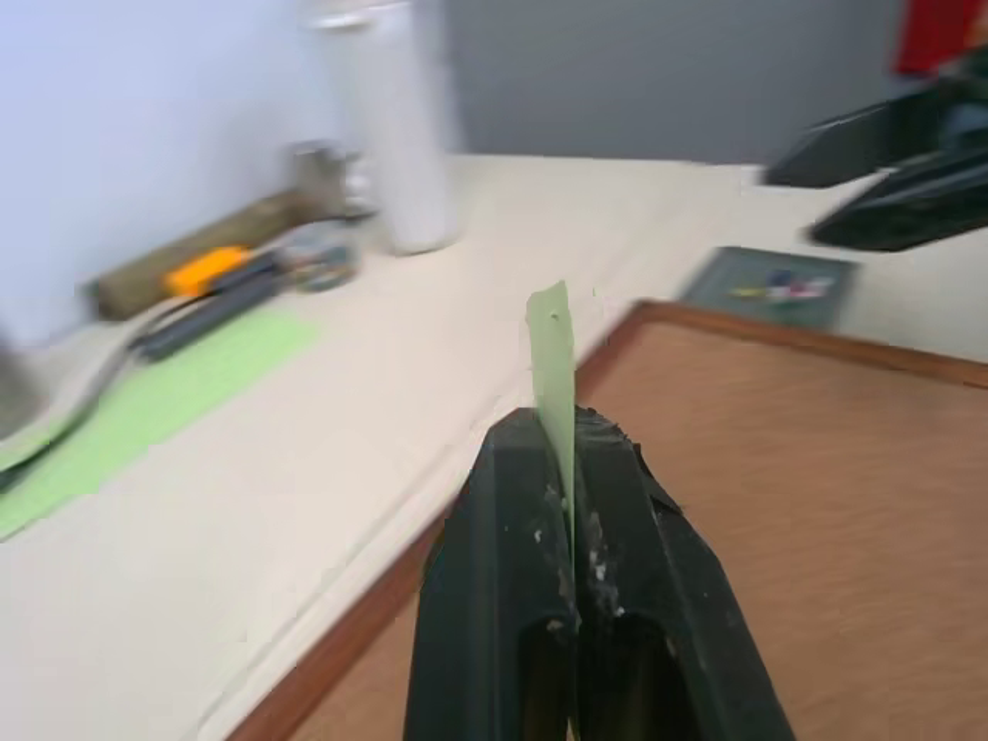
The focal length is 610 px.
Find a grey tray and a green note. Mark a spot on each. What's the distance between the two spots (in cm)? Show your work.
Grey tray: at (772, 286), depth ≈ 39.6 cm
Green note: at (548, 363), depth ≈ 9.0 cm
Offset across the image ≈ 18.3 cm
Depth offset = 39.6 - 9.0 = 30.6 cm
Straight-line distance = sqrt(offset across the image^2 + depth offset^2) = sqrt(18.3^2 + 30.6^2) = 35.7 cm
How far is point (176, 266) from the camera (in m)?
0.548
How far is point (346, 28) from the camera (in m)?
0.422
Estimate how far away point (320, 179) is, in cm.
61.0
